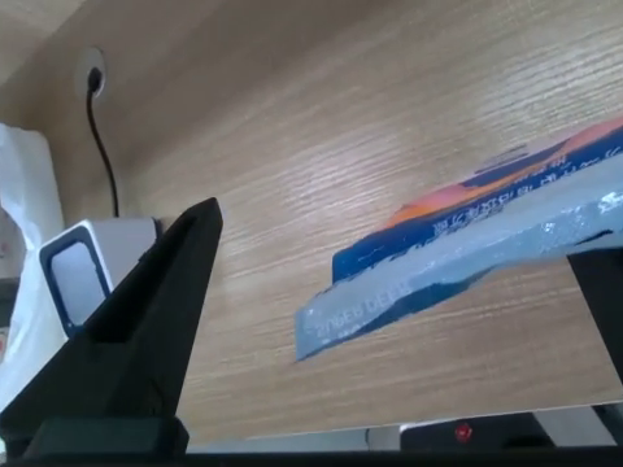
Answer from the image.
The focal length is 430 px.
depth from camera for the surface at 335,42
Give it in metres. Round it. -> About 0.31 metres
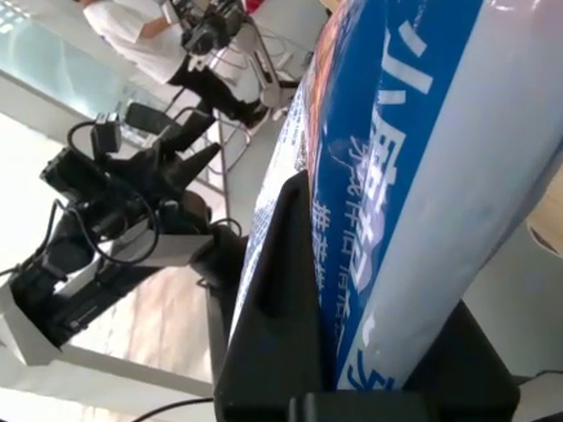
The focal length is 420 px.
depth from camera for the surface at 227,396
Give it in metres. Round it. -> About 0.07 metres
